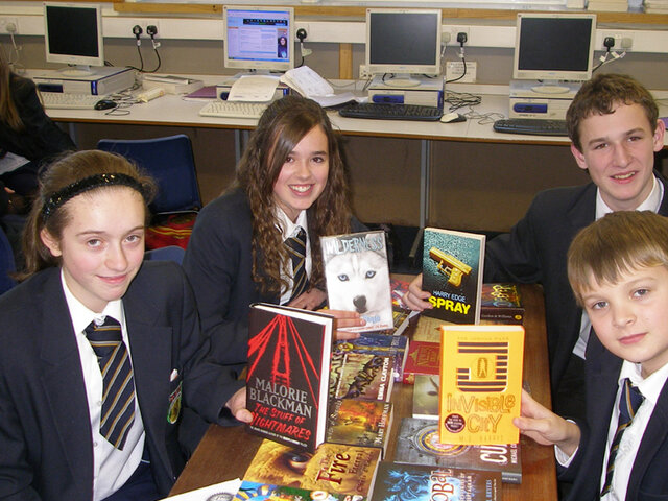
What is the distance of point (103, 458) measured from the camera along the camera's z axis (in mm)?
1551

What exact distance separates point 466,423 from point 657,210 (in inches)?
41.1

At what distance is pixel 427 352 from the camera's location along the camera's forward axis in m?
1.67

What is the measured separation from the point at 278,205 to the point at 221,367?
1.83ft

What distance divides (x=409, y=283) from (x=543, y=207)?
0.46m

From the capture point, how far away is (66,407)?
1449mm

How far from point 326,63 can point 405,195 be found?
99cm

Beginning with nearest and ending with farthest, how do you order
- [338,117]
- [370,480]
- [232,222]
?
[370,480] → [232,222] → [338,117]

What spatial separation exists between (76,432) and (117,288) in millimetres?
299

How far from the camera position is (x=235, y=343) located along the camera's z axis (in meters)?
1.83

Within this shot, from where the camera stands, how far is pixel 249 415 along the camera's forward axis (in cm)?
140

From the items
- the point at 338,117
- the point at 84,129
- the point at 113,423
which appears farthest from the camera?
the point at 84,129

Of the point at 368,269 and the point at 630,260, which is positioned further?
the point at 368,269

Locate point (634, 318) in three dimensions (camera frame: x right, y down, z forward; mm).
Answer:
(557, 127, 1321)

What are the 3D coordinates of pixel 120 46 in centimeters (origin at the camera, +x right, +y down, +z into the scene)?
(-142, -136, 483)

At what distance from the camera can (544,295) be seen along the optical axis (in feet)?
6.86

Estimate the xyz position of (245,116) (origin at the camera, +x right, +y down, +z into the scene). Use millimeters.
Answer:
(-478, -727, 3904)

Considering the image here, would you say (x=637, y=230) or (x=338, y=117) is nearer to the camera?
(x=637, y=230)

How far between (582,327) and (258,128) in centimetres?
110

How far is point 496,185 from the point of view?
14.8 ft

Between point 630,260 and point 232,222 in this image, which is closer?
point 630,260

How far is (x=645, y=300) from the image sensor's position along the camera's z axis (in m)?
1.33

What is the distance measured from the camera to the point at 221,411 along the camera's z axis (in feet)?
4.89
